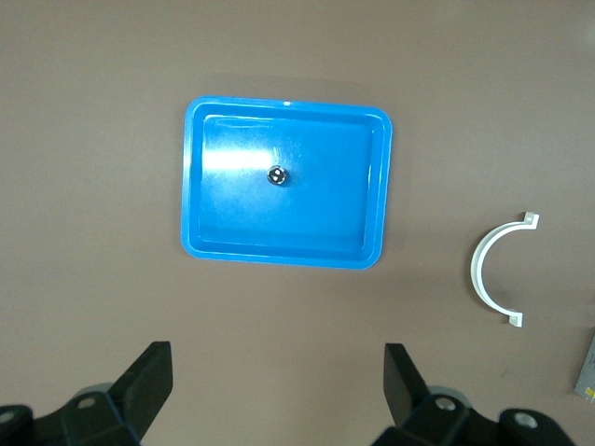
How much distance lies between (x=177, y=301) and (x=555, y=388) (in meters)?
0.71

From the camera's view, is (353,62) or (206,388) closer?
(353,62)

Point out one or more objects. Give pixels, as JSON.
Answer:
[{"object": "grey box", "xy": [588, 368]}]

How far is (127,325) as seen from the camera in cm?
64.3

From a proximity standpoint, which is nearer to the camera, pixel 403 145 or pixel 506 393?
pixel 403 145

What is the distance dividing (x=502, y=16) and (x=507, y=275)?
1.433 ft

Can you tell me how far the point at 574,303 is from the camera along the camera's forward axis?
636 millimetres

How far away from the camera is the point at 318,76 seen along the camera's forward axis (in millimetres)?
601

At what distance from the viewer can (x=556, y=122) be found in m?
0.61

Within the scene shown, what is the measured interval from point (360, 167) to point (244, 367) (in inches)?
16.12

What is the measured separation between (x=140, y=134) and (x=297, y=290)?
0.38 m

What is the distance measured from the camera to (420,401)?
0.11 metres

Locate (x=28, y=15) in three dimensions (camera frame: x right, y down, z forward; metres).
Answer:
(-0.438, -0.338, 0.594)

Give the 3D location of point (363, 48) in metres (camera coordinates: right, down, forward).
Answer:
(0.109, -0.289, 0.596)

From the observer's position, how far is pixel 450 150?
611 mm

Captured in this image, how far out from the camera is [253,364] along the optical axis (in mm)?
648

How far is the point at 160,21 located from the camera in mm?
594
